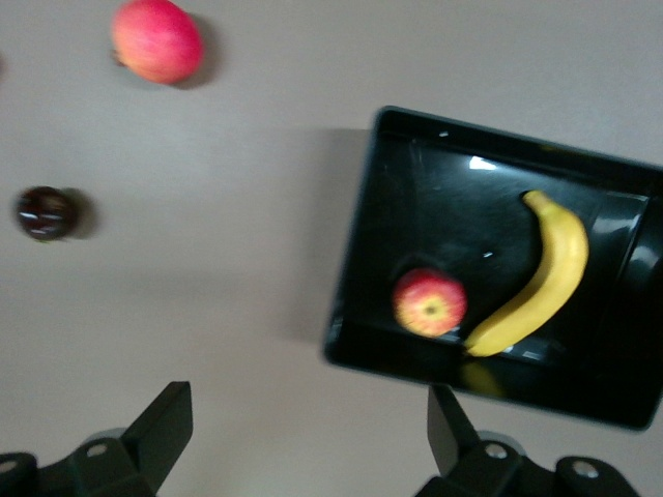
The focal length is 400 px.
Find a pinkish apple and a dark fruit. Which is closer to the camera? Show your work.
Pinkish apple: pixel (155, 40), depth ≈ 36.5 cm
Dark fruit: pixel (45, 211), depth ≈ 42.4 cm
Comparison: 36.5 < 42.4
Closer: pinkish apple
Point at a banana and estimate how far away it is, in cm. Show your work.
Pixel: (548, 281)
Endpoints: (508, 348), (564, 208)
Span in the image = √((564 - 508)² + (348 - 208)²) = 151 px
True span ≈ 16.1 cm
Depth = focal length · true span / span in the image = 400 · 16.1 / 151 = 42.6 cm
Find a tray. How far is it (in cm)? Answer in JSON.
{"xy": [447, 186], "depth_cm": 44.2}
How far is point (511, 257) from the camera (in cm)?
45.4
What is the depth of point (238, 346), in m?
0.499
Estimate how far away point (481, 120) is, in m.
0.425
